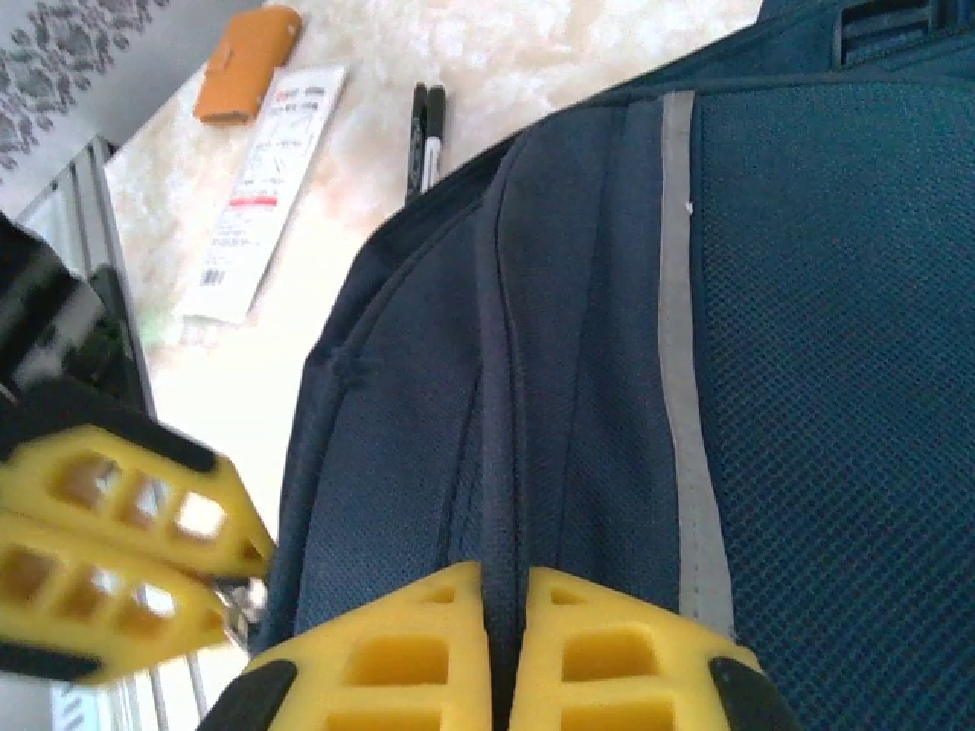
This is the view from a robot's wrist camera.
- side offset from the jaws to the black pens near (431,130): Left by 35 mm.
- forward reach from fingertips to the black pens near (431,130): 340 mm.
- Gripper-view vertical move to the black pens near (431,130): Up.
